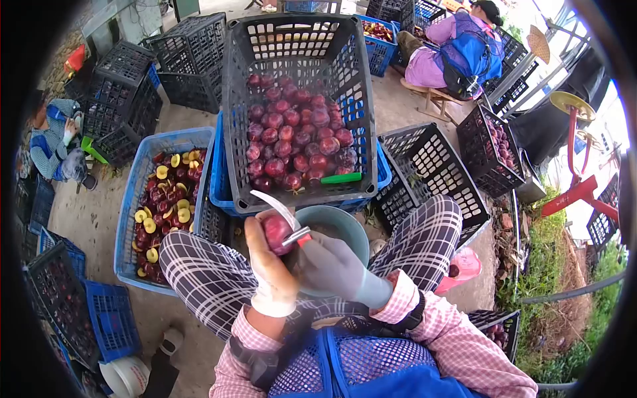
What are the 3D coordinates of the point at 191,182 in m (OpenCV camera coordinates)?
(-0.481, -0.066, 0.619)

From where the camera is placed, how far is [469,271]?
2.389 ft

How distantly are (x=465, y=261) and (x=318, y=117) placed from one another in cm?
88.5

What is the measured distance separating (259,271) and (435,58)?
138.1 cm

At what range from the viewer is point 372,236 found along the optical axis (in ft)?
2.77

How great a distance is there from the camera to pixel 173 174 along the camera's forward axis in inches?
23.87

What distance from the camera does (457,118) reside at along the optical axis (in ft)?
4.17

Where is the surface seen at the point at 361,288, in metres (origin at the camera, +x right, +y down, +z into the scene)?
(0.048, 0.113, 0.243)

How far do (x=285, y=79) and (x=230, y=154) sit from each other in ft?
1.17

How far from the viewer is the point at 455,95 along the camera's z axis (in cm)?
92.9

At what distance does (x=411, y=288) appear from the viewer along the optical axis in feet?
0.86

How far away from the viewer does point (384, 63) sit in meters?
1.15

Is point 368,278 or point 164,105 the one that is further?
point 164,105

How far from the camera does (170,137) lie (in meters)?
0.56

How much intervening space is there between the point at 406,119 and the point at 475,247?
2.794ft

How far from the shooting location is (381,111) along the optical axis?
1.12m

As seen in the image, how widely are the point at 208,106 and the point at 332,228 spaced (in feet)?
2.99

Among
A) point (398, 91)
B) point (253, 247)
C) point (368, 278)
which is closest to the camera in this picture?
point (253, 247)

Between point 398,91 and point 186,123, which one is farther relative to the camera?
point 398,91

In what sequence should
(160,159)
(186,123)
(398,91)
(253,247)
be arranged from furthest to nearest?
(398,91) > (186,123) > (160,159) > (253,247)

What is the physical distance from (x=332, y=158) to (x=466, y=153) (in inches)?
41.42

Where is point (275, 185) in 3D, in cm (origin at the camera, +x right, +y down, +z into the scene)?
(-13.6, -4.1, 55.2)
